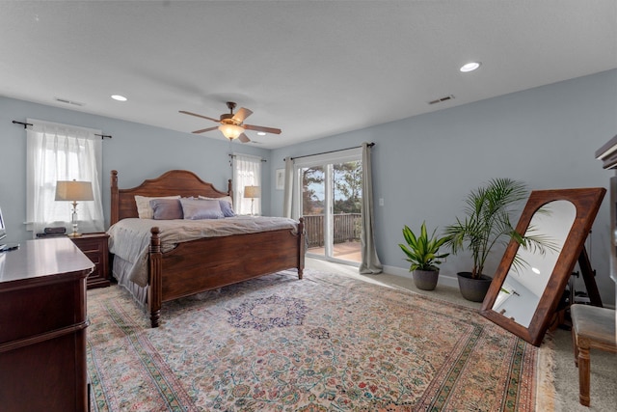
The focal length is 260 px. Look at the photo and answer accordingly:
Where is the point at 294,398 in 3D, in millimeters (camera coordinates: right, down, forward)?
(-82, 1123, 1517)

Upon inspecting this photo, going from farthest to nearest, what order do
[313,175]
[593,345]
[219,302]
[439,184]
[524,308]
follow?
1. [313,175]
2. [439,184]
3. [219,302]
4. [524,308]
5. [593,345]

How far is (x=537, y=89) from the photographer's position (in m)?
2.93

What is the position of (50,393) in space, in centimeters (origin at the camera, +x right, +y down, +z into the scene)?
(-95, 69, 95)

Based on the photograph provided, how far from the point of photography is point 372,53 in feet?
7.47

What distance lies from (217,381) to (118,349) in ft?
3.11

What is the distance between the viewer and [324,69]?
2.55 metres

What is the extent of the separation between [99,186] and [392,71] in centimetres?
431

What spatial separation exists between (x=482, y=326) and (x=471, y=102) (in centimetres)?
271

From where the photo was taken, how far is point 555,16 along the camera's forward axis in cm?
182

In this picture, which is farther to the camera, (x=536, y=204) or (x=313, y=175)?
(x=313, y=175)

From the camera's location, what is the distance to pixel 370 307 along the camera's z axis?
2.81 m

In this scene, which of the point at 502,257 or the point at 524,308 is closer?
the point at 524,308

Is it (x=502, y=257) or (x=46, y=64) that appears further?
(x=502, y=257)

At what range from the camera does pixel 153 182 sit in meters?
4.36

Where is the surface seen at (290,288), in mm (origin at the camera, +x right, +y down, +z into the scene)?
(-235, 1090, 3406)

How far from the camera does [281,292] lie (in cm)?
327

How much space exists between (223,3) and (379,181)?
3297 mm

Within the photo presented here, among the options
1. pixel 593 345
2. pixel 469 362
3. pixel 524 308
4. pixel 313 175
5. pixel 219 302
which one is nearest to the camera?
pixel 593 345

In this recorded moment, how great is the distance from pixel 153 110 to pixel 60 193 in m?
1.57

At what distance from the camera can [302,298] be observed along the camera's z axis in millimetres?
3059

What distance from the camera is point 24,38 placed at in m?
2.05

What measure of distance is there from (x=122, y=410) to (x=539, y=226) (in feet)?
11.9
